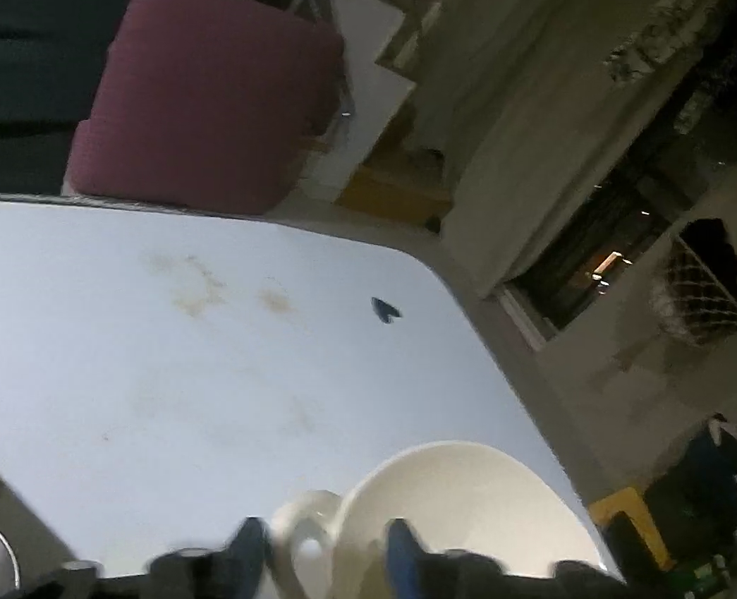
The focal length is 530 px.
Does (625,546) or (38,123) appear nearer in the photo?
(38,123)

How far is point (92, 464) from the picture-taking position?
0.18 metres

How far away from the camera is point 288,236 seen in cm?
38.5

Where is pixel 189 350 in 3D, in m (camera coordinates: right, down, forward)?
(-0.088, 0.023, 0.251)

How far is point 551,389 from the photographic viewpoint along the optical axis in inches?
83.01

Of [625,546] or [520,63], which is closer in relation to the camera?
[625,546]

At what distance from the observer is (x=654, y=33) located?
1353 mm

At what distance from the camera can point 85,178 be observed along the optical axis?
1.32 m

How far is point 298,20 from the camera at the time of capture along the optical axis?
4.579 ft

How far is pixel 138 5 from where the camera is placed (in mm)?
1091

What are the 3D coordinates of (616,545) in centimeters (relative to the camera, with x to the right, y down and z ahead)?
(73.2, 66.2, 127.9)

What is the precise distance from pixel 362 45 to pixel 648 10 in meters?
1.24

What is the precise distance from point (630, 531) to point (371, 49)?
1.76m

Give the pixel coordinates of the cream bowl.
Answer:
(469, 543)

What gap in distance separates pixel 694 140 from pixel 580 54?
0.61 m

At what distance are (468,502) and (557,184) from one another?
2.17 m

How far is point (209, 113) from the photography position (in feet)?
4.72

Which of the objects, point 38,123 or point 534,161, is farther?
point 534,161
